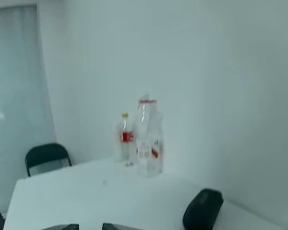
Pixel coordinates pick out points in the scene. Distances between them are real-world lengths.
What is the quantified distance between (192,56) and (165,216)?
45.6 cm

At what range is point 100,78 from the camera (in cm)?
86.8

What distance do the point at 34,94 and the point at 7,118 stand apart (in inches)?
15.35

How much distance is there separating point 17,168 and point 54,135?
1.858 ft

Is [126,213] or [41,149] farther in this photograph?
[41,149]

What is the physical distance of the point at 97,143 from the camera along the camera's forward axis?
0.955 metres

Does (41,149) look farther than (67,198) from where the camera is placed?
Yes

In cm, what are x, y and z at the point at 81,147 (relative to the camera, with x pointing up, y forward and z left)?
(-30.1, 120.5, 59.0)

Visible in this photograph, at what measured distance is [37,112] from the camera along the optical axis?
119.0cm

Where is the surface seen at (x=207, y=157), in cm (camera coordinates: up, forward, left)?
(-12.2, 43.0, -20.3)

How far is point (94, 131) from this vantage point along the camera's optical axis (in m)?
0.982

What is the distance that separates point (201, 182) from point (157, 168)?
18.3 cm

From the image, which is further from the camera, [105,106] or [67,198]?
[105,106]

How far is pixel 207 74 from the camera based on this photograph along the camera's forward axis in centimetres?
41.1

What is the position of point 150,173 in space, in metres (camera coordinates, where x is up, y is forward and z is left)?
(-0.234, 0.547, -0.038)

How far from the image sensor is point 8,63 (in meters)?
1.020

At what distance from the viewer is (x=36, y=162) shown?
101.3 centimetres

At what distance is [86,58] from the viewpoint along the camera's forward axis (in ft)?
3.274

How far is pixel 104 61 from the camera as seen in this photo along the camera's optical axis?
814 millimetres

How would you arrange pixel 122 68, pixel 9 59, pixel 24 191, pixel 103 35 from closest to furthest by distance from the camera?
pixel 24 191 → pixel 122 68 → pixel 103 35 → pixel 9 59

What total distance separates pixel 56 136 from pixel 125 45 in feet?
3.971

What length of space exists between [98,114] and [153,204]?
0.714 meters

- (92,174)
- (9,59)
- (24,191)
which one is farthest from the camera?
(9,59)
